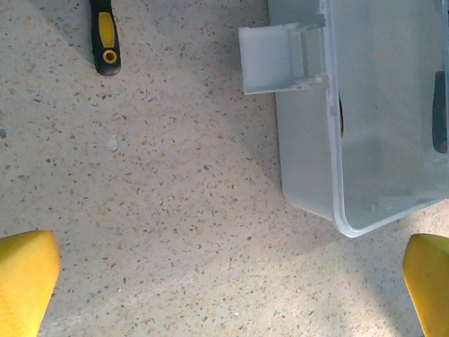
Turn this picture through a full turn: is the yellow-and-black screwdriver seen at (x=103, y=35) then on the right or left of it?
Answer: left
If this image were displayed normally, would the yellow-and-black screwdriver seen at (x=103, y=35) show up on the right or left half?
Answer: left
